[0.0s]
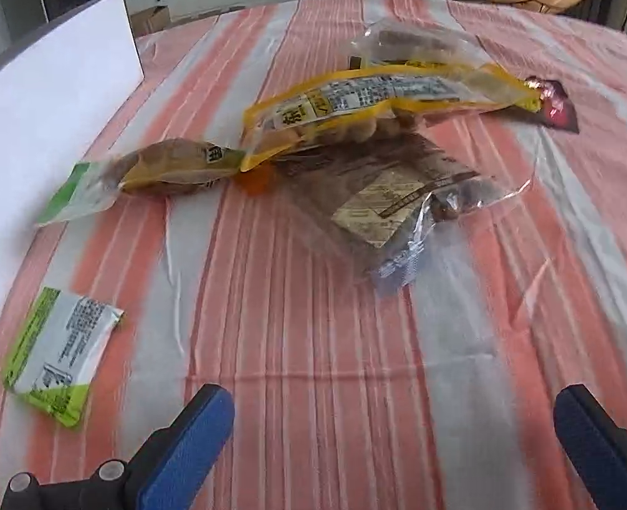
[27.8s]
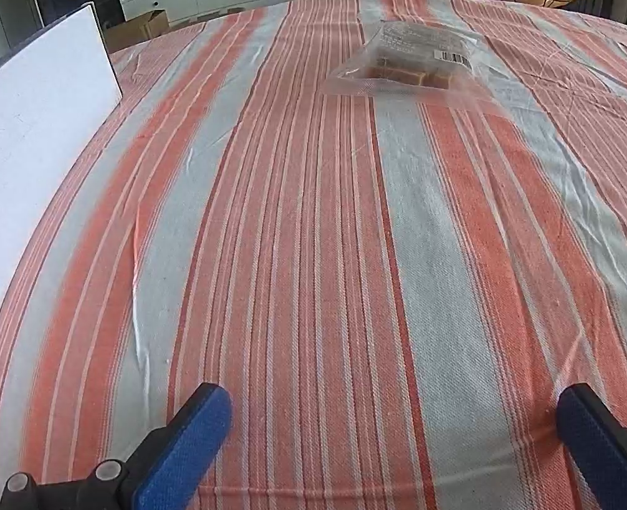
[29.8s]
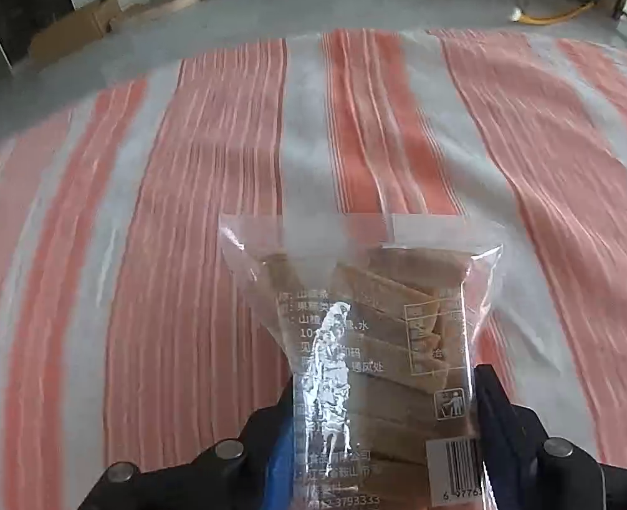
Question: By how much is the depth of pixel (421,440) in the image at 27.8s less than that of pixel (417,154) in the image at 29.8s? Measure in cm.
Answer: 8.2cm

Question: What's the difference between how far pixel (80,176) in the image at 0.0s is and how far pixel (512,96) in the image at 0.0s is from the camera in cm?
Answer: 2.9cm

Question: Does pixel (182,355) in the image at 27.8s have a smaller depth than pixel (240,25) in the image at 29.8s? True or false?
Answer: True

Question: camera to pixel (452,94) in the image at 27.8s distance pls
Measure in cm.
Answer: 21.7cm

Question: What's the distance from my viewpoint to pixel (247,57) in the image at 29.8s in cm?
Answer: 25.8cm

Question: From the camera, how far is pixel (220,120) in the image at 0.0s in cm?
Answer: 24.5cm

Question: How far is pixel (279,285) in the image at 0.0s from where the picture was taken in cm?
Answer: 15.1cm

